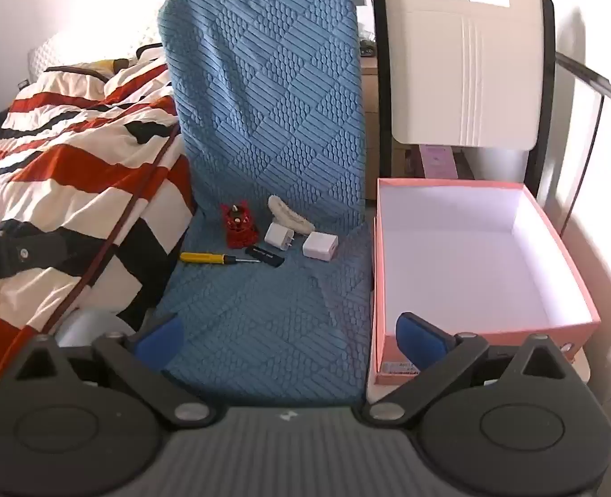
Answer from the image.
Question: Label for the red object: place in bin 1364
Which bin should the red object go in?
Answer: Bin 1364

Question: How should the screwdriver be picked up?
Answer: Grip it by its yellow handle and keep the metal tip pointed away from people.

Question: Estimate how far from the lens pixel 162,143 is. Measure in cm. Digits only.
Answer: 63.3

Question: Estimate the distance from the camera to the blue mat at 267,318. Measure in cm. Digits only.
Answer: 56.1

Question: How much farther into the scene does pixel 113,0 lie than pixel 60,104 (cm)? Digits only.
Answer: 24.1

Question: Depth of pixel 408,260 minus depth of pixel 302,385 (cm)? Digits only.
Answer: 14.0

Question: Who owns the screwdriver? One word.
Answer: Unknown

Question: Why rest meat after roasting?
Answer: Resting lets the juices settle back through the meat so fewer run out when it is cut.

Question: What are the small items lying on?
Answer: A blue quilted cloth

